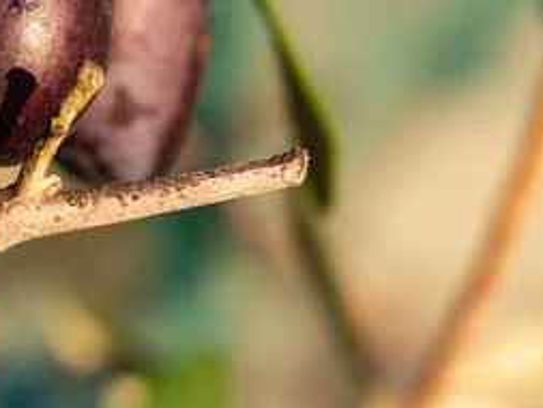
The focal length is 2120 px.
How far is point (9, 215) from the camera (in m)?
0.15
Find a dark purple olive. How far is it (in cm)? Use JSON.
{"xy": [3, 13], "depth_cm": 15.6}
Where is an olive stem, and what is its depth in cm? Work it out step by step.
Location: (56, 134)
Opposite edges: (24, 198), (95, 65)
Apparent span = √((95 − 24)² + (198 − 65)²) = 151 px
True span ≈ 1.0 cm
Depth = focal length × true span ÷ apparent span = 2120 × 1.0 ÷ 151 = 14.0 cm
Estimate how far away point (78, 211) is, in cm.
14.6
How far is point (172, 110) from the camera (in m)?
0.19
